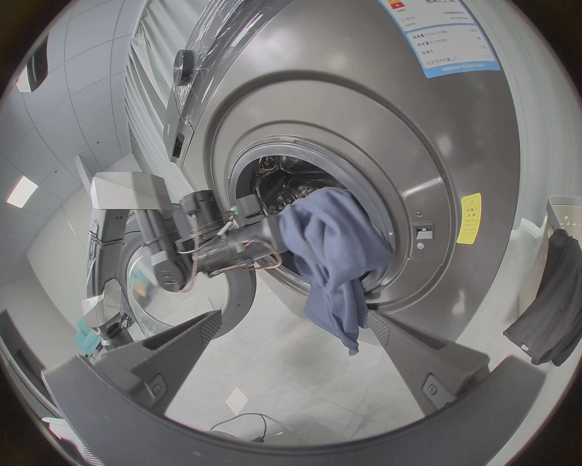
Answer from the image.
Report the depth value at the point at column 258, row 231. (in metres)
It's about 0.205 m away.

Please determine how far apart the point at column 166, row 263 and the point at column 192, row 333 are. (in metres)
Straight line: 0.179 m.

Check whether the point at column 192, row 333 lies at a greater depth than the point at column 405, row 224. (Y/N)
N

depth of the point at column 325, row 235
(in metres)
Close to 0.171 m.

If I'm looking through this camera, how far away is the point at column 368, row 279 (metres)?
That's 0.233 m.

